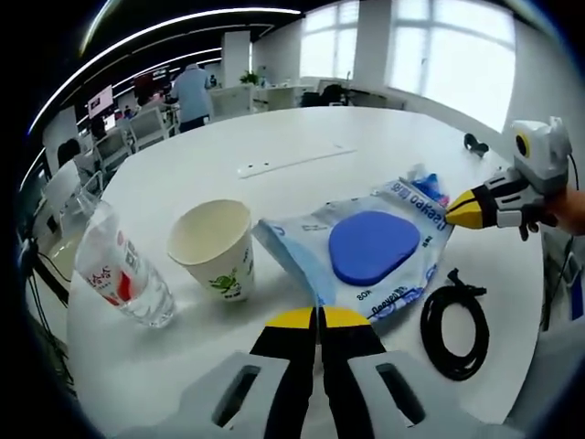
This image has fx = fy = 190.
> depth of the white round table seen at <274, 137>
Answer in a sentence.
From the viewpoint of this photo, the white round table seen at <274, 137> is 0.510 meters away.
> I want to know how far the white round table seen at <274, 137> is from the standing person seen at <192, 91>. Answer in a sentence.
The real-world distance between the white round table seen at <274, 137> and the standing person seen at <192, 91> is approximately 2.093 meters.
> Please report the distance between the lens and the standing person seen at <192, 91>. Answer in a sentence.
Measured from the camera, the standing person seen at <192, 91> is 1.527 meters away.
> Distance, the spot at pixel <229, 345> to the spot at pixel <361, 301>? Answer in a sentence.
In the real scene, the spot at pixel <229, 345> and the spot at pixel <361, 301> are separated by 0.125 meters, point to point.
